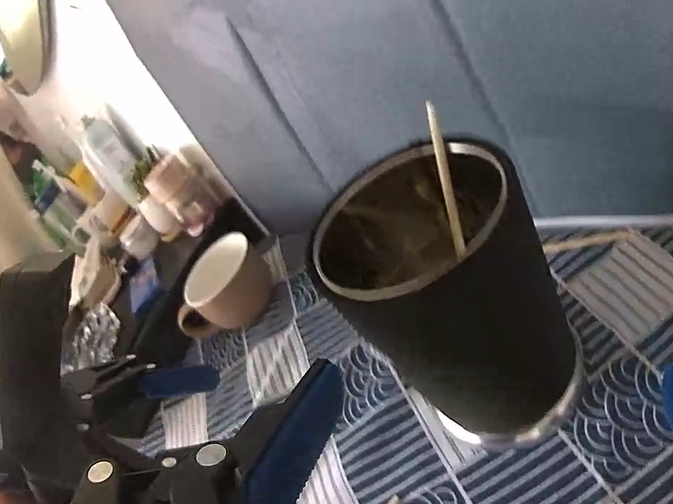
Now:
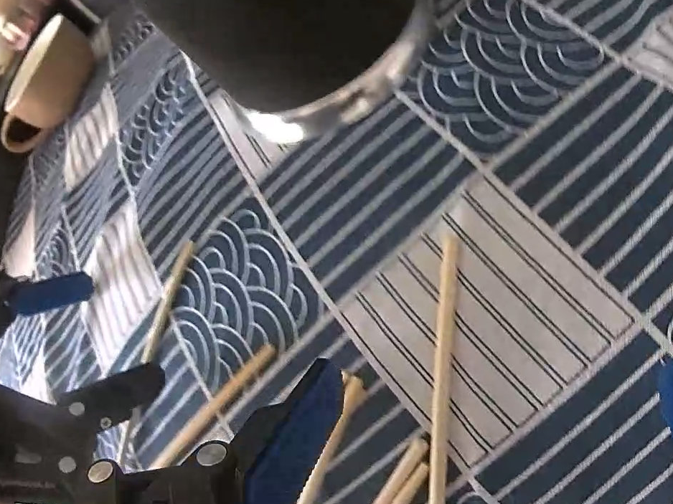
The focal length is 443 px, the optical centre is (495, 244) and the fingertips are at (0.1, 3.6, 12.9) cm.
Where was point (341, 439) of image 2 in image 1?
out of view
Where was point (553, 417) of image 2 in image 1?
out of view
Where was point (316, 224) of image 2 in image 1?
out of view
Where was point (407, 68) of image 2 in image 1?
[566, 411]
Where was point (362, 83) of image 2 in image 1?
[536, 424]
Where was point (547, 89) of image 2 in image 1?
[656, 442]
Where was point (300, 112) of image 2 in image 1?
[491, 436]
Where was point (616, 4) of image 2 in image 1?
out of view
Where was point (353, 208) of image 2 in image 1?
out of view
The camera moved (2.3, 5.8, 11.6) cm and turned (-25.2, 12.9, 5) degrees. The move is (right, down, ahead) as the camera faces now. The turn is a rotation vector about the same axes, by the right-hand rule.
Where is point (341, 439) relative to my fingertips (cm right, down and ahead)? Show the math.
Same point in image 1: out of view, so can't triangulate
Estimated depth ≈ 13.8 cm
Right of the camera ≈ -5.4 cm
Down from the camera ≈ 6.9 cm
From the fingertips = (right, down, depth) - fingertips = (-5.4, 6.9, 13.8) - (0.1, 3.6, 12.9) = (-5.5, 3.3, 0.9) cm
Would closing now pinch that exact spot? no
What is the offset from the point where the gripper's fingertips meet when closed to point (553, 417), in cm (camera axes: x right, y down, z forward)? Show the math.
Same point in image 1: out of view, so can't triangulate
Estimated depth ≈ 13.0 cm
Right of the camera ≈ 1.8 cm
Down from the camera ≈ 5.4 cm
From the fingertips = (right, down, depth) - fingertips = (1.8, 5.4, 13.0) - (0.1, 3.6, 12.9) = (1.7, 1.8, 0.1) cm
Would closing now pinch that exact spot? maybe
